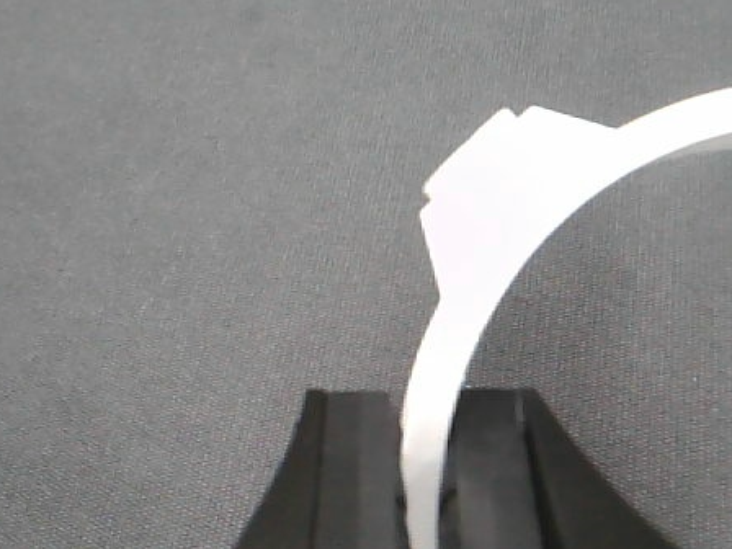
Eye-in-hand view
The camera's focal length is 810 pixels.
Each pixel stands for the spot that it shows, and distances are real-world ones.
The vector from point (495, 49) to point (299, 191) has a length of 4.8 inches.
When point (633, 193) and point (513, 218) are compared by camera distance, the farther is point (633, 193).
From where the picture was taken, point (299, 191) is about 15.1 inches away.
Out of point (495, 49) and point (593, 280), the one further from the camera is point (495, 49).
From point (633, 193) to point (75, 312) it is 10.0 inches.
